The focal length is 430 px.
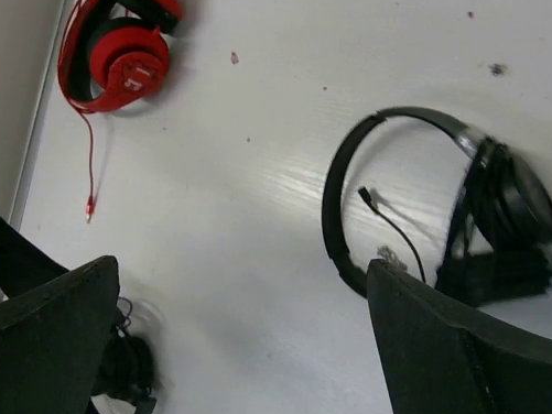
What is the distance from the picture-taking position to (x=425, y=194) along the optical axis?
0.355 metres

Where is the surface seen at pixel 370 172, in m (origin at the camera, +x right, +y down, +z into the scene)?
(0.082, -0.030, 0.378)

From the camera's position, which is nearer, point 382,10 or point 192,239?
point 382,10

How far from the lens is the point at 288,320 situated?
409 millimetres

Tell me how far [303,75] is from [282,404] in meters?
0.314

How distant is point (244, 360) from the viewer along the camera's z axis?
0.431 m

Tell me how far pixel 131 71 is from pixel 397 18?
269 millimetres

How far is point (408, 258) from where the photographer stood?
1.175 ft

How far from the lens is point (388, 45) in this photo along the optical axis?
1.238 feet

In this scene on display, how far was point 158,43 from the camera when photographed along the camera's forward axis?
461 mm

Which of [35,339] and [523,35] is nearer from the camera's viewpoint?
[35,339]

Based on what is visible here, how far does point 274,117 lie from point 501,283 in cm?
25.2

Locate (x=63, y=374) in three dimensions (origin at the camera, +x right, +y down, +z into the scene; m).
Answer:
(-0.053, 0.042, 0.105)

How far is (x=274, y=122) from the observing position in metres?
0.429

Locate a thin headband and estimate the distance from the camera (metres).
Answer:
(336,206), 0.377 metres

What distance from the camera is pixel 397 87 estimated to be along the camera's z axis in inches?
14.61

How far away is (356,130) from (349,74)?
2.89 inches
